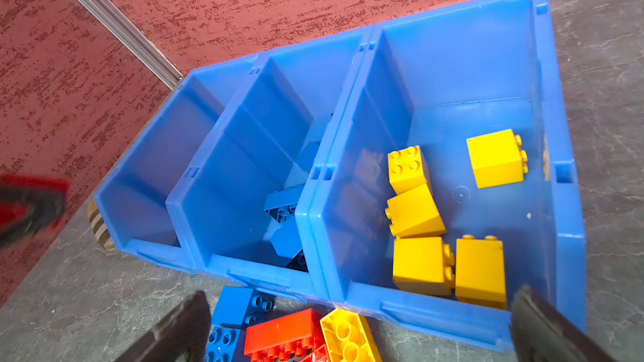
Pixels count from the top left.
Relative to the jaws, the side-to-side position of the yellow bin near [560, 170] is 10.4 centimeters right.
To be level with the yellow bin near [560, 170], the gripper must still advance 7.3 centimeters.
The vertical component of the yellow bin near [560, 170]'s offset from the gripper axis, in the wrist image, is 0.2 centimeters up.
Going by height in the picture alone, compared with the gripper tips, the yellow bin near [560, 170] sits higher.
